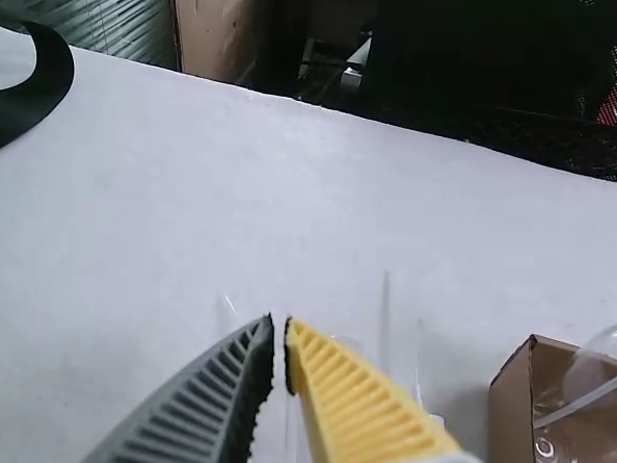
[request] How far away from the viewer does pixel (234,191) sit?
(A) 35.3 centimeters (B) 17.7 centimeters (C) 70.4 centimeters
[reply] A
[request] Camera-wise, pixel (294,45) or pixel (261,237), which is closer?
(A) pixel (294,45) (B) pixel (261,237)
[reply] B
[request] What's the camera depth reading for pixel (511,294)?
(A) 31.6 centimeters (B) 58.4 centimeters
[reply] A
